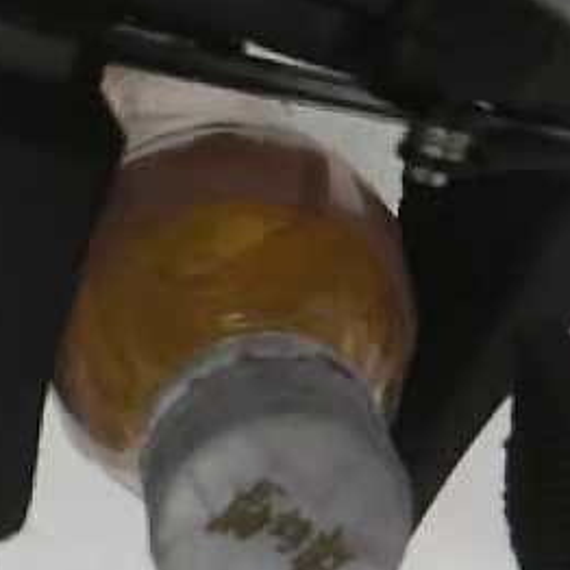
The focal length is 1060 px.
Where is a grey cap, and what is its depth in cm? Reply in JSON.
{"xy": [275, 479], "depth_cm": 12.0}
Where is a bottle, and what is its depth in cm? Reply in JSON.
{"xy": [236, 349], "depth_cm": 13.4}
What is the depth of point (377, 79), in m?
0.13
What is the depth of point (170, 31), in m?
0.15
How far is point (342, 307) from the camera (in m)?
0.16
